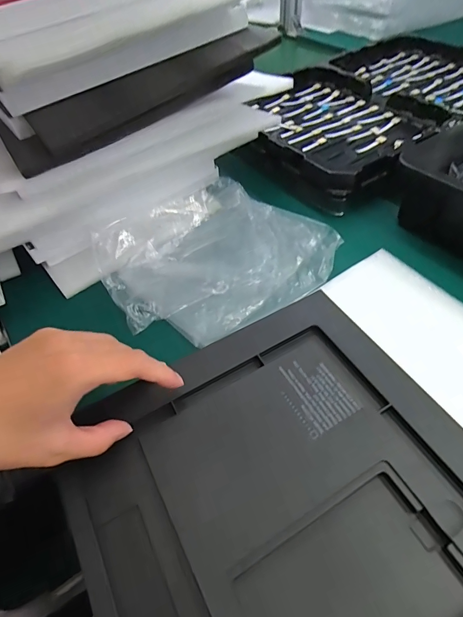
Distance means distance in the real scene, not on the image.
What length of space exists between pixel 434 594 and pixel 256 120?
42.9 cm

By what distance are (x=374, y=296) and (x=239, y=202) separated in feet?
0.674

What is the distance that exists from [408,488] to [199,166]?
1.255ft

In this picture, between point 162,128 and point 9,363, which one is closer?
point 9,363

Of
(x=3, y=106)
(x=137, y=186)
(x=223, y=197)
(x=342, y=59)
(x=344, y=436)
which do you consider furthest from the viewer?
(x=342, y=59)

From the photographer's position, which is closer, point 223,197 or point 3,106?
point 3,106

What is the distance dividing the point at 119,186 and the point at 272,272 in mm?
192

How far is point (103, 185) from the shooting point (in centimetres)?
38.2

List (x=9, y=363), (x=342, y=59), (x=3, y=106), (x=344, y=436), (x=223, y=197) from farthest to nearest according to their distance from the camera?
(x=342, y=59), (x=223, y=197), (x=3, y=106), (x=344, y=436), (x=9, y=363)

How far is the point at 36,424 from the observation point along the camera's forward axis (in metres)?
0.201

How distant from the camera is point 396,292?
0.359 meters

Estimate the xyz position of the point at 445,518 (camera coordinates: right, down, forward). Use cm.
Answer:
(12.4, 12.1, 22.2)

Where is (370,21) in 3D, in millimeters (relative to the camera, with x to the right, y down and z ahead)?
(314, -650, 817)

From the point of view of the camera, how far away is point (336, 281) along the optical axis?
1.210 ft

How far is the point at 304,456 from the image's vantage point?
0.807 feet

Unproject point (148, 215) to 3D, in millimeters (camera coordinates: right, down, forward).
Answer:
(-97, -108, 425)

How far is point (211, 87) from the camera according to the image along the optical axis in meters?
0.342

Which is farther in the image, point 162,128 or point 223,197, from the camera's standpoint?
point 223,197

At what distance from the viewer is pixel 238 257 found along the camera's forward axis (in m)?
0.403

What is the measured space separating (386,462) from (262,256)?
0.235 m

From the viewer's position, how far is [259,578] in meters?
0.213

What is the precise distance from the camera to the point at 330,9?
2.819 ft

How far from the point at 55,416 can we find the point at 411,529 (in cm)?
21.8
